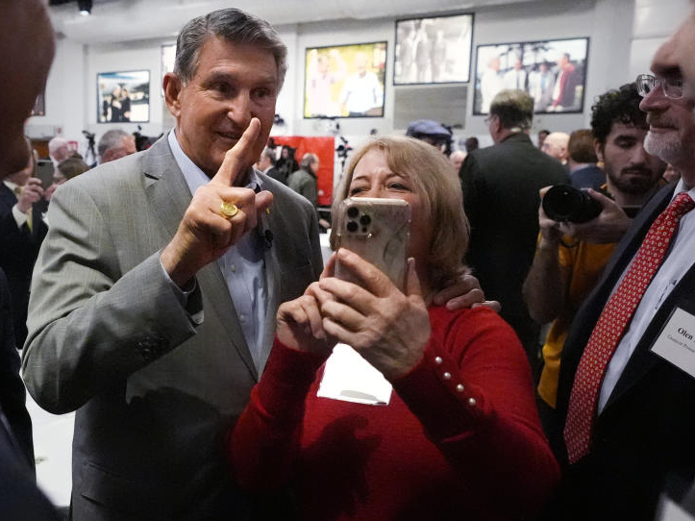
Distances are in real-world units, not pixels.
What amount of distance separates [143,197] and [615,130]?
1981 millimetres

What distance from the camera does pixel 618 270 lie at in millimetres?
1759

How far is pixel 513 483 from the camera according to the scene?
3.62 ft

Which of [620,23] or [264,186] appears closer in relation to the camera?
[264,186]

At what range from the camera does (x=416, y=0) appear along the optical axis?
29.8 feet

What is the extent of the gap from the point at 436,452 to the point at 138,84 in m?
13.2

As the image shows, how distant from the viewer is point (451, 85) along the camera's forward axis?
1030 cm

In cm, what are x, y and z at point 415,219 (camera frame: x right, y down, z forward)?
(16, -10, 145)

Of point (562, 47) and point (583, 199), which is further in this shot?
point (562, 47)

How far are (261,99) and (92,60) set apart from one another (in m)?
13.8

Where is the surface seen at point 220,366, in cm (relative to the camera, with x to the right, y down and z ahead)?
(-28, 23, 131)

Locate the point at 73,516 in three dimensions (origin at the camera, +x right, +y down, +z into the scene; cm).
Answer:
(-61, 57, 131)

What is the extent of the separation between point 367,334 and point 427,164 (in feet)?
2.09

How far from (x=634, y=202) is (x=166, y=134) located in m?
1.91

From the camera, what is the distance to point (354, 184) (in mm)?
1524

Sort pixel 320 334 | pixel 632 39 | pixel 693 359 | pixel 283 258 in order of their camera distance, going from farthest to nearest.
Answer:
pixel 632 39
pixel 283 258
pixel 693 359
pixel 320 334

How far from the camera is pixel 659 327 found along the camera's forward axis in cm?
140

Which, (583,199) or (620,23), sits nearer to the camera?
(583,199)

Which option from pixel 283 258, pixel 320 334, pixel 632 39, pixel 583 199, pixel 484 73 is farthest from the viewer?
pixel 484 73

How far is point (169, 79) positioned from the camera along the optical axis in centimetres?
161

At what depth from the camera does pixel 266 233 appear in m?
1.53

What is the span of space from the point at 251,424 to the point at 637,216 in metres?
1.28

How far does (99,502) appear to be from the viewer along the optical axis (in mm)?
1267
